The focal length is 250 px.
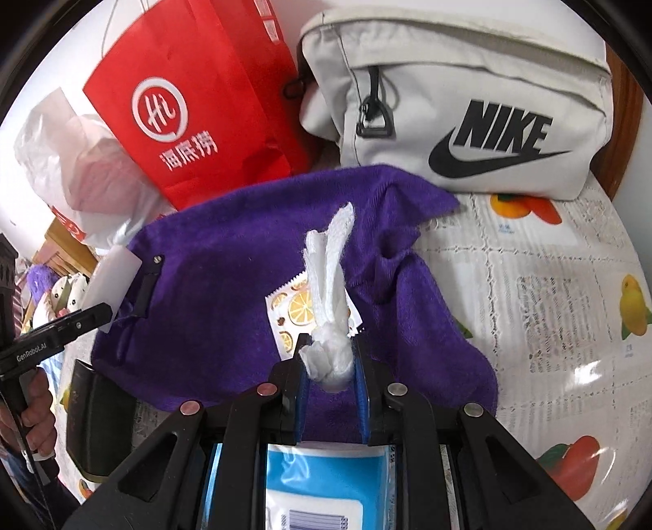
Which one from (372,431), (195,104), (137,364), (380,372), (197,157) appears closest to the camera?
(372,431)

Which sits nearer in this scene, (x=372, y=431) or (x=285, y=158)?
(x=372, y=431)

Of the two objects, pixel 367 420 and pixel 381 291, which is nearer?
pixel 367 420

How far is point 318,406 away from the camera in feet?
0.461

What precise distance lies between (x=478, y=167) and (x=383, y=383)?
18.9 centimetres

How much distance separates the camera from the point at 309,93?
0.207 m

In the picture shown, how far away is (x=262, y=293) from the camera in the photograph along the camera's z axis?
20.2 centimetres

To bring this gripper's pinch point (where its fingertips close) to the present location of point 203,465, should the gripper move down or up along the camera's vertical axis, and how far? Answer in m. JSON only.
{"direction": "down", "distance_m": 0.017}

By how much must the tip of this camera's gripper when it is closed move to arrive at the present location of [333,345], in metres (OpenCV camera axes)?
(0.000, -0.006, -0.018)

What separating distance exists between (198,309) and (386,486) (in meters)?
0.211

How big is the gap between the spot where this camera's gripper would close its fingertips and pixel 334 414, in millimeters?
45

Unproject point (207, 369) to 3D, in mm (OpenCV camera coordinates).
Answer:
(-101, 75, 178)

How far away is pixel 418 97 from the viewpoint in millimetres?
146

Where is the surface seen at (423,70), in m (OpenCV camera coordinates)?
(0.068, -0.153, 0.128)

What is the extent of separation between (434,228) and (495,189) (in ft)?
0.255

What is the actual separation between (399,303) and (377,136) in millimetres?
137

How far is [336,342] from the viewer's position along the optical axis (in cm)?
11.2

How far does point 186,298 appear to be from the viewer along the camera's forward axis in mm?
224

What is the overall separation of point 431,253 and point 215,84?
24.0cm

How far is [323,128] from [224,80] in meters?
0.109

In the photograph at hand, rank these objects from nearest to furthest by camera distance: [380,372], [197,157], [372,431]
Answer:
[372,431], [380,372], [197,157]

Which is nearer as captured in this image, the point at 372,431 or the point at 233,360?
the point at 372,431

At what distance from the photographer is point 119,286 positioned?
0.166 meters

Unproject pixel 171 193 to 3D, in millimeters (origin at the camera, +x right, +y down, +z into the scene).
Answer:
(-233, -122, 297)

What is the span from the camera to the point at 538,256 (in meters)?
0.157

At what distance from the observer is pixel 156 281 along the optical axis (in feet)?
0.833

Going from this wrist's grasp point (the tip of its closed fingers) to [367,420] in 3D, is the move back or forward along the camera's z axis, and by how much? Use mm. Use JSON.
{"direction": "back", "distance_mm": 63}
